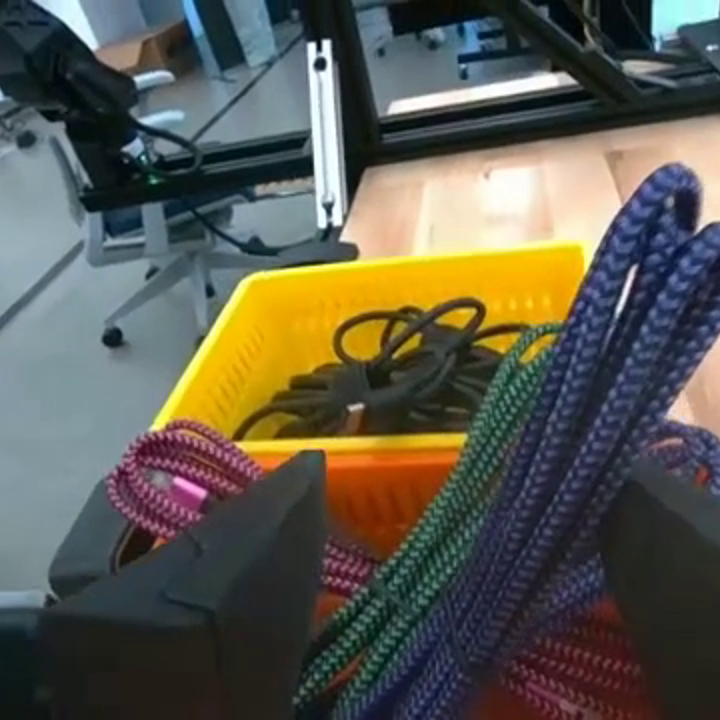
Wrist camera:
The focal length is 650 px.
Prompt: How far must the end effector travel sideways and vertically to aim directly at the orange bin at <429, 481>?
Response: left 0.3cm, then down 3.9cm

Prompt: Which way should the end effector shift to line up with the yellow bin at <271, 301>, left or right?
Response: left

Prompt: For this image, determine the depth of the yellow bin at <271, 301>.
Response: 29.1cm

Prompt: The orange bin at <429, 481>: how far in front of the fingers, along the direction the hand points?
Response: 6.3cm

